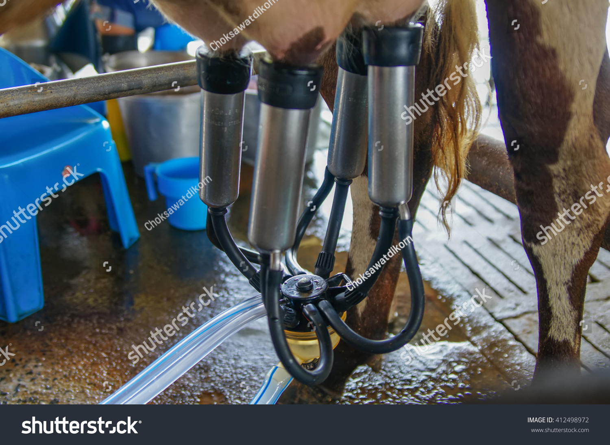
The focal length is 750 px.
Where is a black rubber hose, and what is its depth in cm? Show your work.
Pixel: (413, 313)
Endpoints: (358, 349), (412, 219)
Size in pixels = √((412 - 358)² + (349 - 219)²) = 141 px
Physical size ≈ 13.4 cm
Depth = focal length · physical size / size in pixels = 750 · 13.4 / 141 = 71.3 cm
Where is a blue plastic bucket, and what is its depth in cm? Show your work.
Pixel: (178, 191)
Endpoints: (163, 162), (197, 229)
Size in pixels = √((197 - 163)² + (229 - 162)²) = 75 px
Physical size ≈ 14.0 cm
Depth = focal length · physical size / size in pixels = 750 · 14.0 / 75 = 140.0 cm
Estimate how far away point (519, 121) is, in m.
0.803
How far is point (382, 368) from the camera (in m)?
1.049
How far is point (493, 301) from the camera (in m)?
1.186
